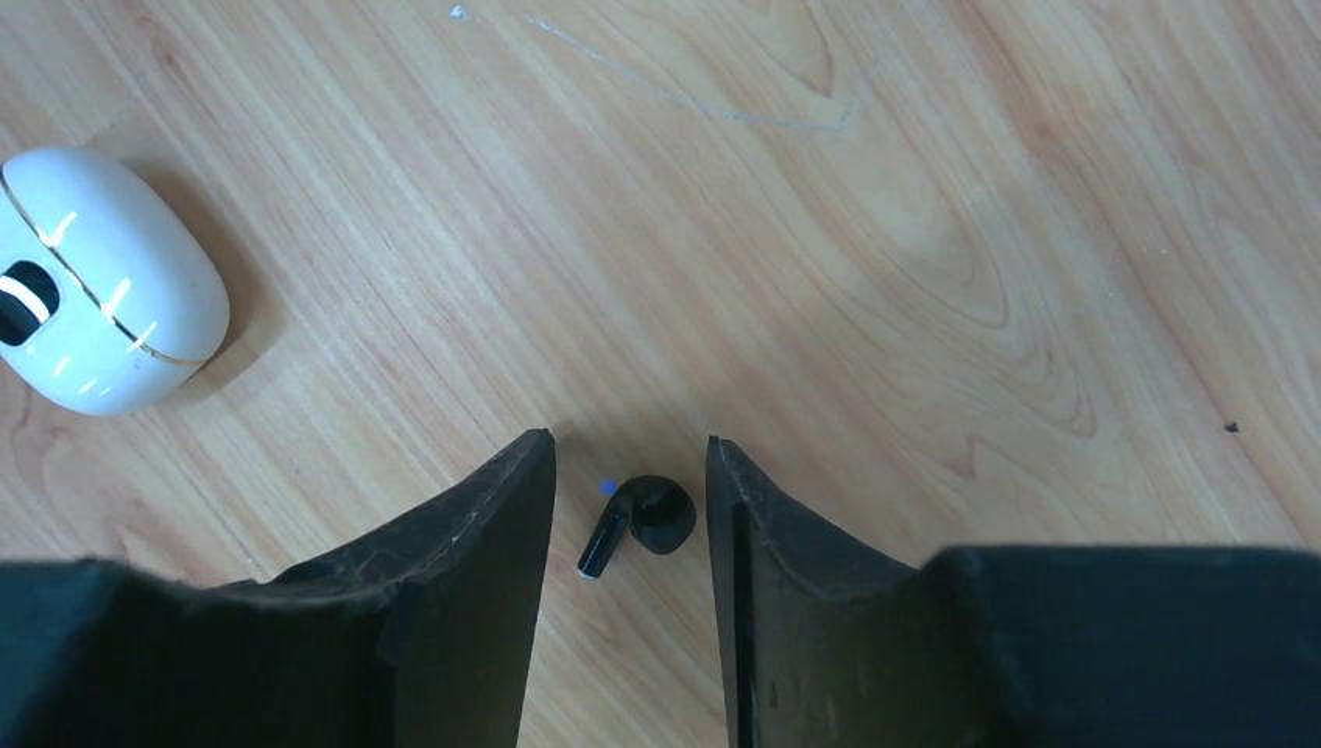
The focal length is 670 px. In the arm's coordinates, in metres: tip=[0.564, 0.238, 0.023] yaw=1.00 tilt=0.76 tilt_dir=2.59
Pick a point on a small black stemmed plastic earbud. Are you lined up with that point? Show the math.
Small black stemmed plastic earbud: at (648, 507)
Where the gripper would land if lowered vertically: (628, 446)
Error right in the image ≈ 0.005 m
Error up in the image ≈ -0.013 m
Image right, in the arm's axes = (cos(yaw), sin(yaw)) = (cos(1.00), sin(1.00)) = (0.540, 0.841)
Image up, in the arm's axes = (-sin(yaw), cos(yaw)) = (-0.841, 0.540)
Move = error right × image right + error up × image up = 0.005 × (0.540, 0.841) + (-0.013) × (-0.841, 0.540) = (0.014, -0.003) m
New position = tip + move = (0.564, 0.238) + (0.014, -0.003) = (0.578, 0.235) m
Length of the move = √(0.014² + (-0.003)²) = 0.014 m
Lined up (within 0.02 m)? 0.014 < 0.02, so yes
